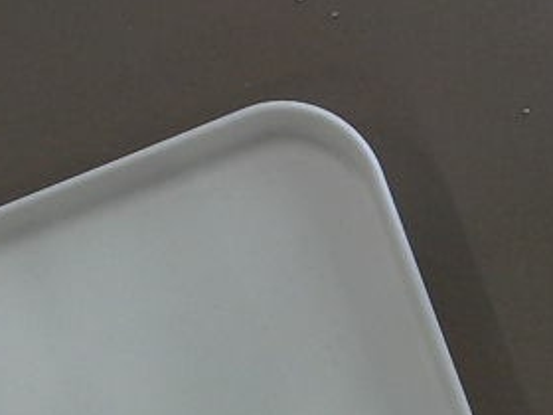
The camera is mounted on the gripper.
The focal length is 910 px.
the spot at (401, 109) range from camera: 29.5 cm
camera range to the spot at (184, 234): 31.0 cm
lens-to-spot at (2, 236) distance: 32.4 cm
